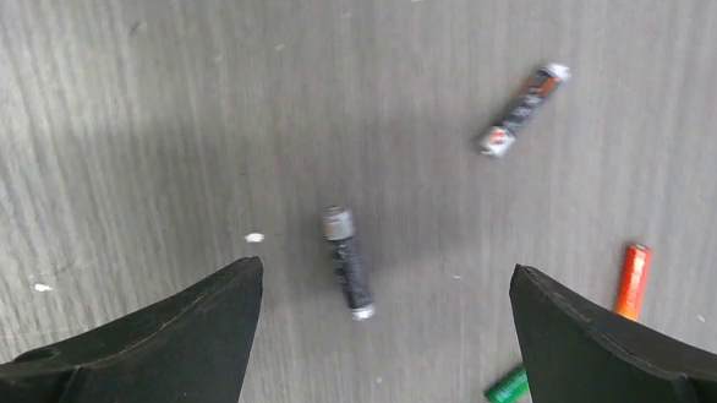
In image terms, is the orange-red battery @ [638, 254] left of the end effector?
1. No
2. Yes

1

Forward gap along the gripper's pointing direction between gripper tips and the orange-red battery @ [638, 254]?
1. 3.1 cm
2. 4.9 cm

2

